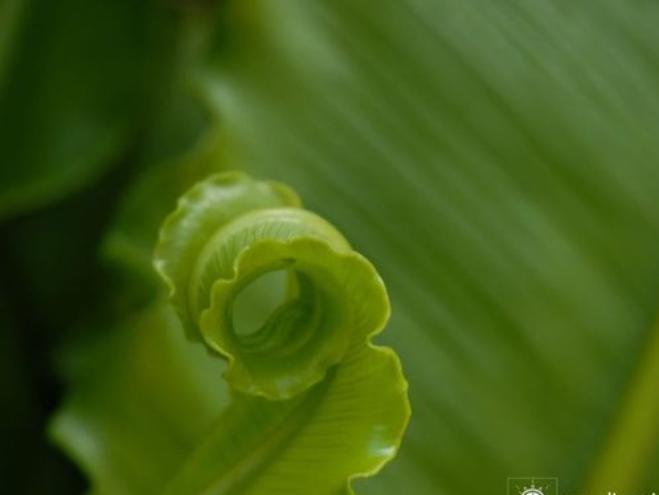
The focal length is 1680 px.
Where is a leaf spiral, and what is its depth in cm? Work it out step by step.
Pixel: (253, 249)
Edges: (179, 204), (346, 352)
Size in pixels = sqrt((346 - 179)**2 + (352 - 204)**2) = 223 px
Real size ~ 3.5 cm
Depth = focal length * real size / size in pixels = 1680 * 3.5 / 223 = 26.4 cm
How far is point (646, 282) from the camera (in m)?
0.363
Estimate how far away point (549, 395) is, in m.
0.355
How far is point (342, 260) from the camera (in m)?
0.254
